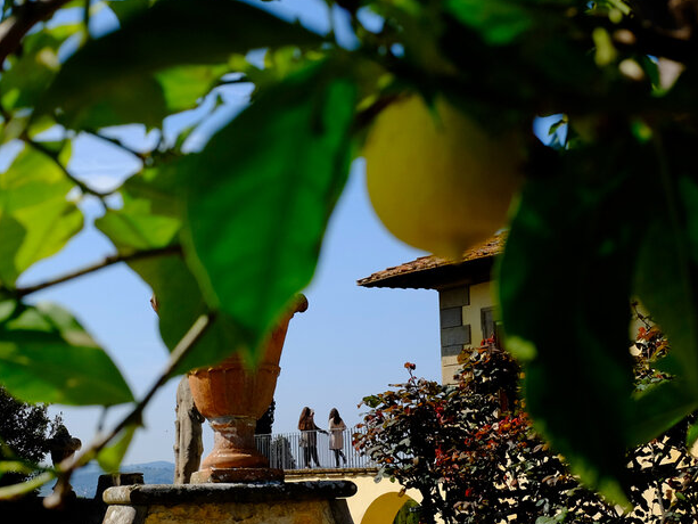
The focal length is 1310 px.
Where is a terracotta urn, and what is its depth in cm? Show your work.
Pixel: (239, 410)
Edge pixels: (220, 482), (297, 295)
Apparent span = √((297 - 220)² + (482 - 295)²) = 202 px
Physical span ≈ 63.1 cm
Depth = focal length × physical span / apparent span = 1310 × 63.1 / 202 = 409.2 cm
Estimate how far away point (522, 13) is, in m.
0.938
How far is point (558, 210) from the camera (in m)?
0.957
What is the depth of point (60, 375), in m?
1.028
